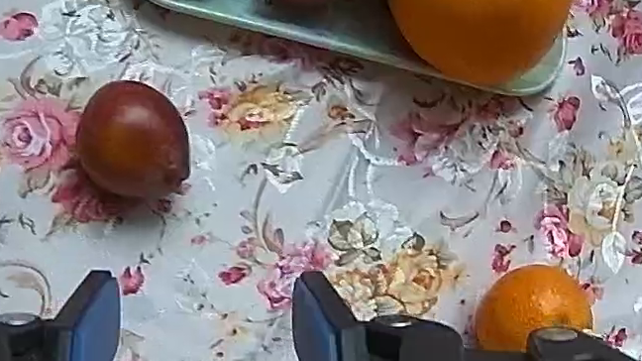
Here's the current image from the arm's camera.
Is the list [the dark red round plum at pixel (134, 139), the small orange mandarin at pixel (533, 305)] already sorted by image x from smallest to largest, with x growing rightward?
yes
Which sits closer to the frame's right border: the dark red round plum at pixel (134, 139) or the small orange mandarin at pixel (533, 305)?
the small orange mandarin
